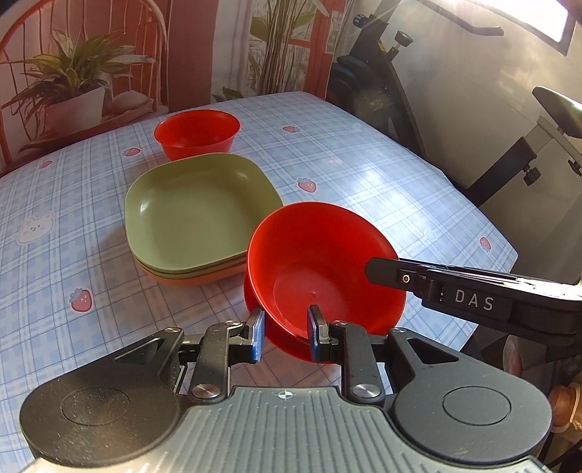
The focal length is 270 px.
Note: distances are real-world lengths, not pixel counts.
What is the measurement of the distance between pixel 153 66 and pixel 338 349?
24.69 inches

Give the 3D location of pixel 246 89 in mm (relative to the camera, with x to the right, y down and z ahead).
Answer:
(-105, -413, 628)

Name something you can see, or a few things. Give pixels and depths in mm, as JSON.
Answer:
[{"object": "red bowl", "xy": [320, 266], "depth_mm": 210}, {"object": "exercise bike", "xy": [509, 153], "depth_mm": 476}, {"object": "table", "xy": [364, 175], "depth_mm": 388}]

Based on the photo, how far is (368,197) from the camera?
354 mm

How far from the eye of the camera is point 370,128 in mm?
516

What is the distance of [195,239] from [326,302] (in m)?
0.139

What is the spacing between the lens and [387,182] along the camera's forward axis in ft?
1.269

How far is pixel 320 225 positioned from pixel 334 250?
2.3 centimetres

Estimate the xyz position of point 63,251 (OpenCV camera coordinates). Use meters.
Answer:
(-0.246, 0.006, 0.227)

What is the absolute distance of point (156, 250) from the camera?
0.770ft

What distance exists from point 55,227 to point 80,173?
4.30 inches

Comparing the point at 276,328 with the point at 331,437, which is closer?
the point at 331,437

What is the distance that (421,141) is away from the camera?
70.2 centimetres

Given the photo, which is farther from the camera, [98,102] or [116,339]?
[98,102]

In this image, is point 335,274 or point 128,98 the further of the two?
point 128,98

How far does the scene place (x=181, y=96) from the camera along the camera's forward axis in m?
0.546

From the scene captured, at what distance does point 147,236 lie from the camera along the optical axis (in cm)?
23.5

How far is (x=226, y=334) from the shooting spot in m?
0.091
